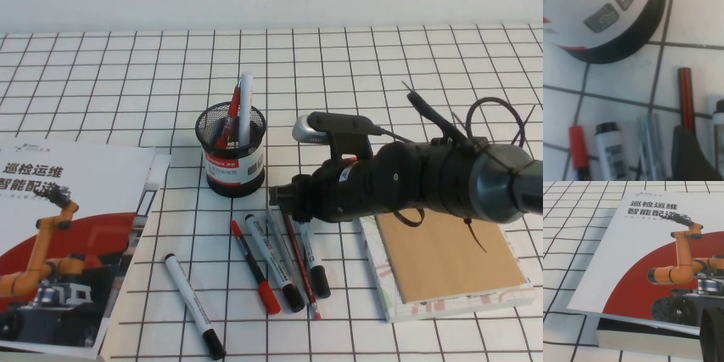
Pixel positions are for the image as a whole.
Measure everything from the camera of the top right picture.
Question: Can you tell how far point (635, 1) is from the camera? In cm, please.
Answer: I'd estimate 13.6 cm.

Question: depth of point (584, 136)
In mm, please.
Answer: 178 mm or so.

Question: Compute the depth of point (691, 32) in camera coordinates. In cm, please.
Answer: About 17.3 cm from the camera.

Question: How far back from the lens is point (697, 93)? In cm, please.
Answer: It's 16.4 cm away.

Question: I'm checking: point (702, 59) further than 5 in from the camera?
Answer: yes

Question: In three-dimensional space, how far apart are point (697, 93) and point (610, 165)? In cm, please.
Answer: About 6.8 cm.

